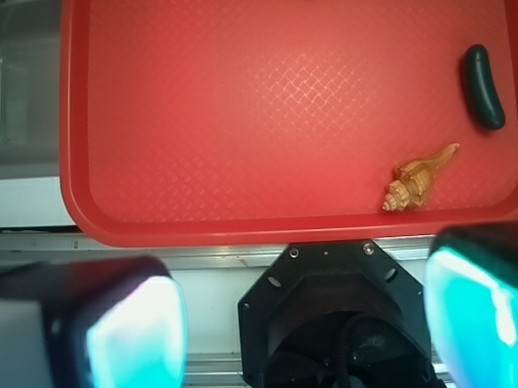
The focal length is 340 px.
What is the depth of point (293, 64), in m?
0.29
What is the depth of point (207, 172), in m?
0.28
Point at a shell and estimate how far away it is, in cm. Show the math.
Position in the image: (418, 180)
Edge pixels: (401, 165), (432, 184)
Size in the image = sqrt((432 - 401)^2 + (184 - 165)^2) = 36 px
Real size: about 2.8 cm
Distance from the camera = focal length * real size / size in the image = 340 * 2.8 / 36 = 26.4 cm
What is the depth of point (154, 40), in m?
0.29
